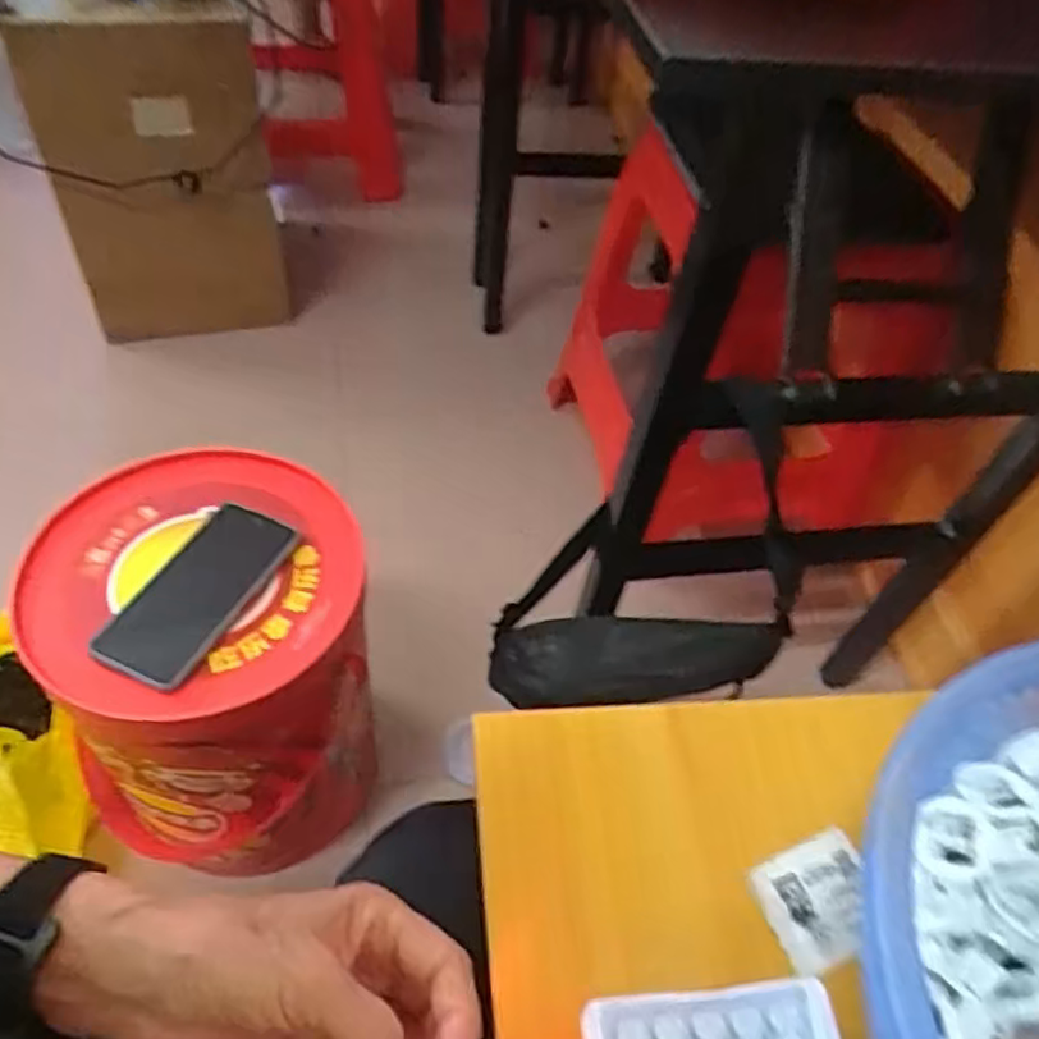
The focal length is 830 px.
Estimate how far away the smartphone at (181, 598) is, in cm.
62.7
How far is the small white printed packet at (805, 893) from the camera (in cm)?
38.1
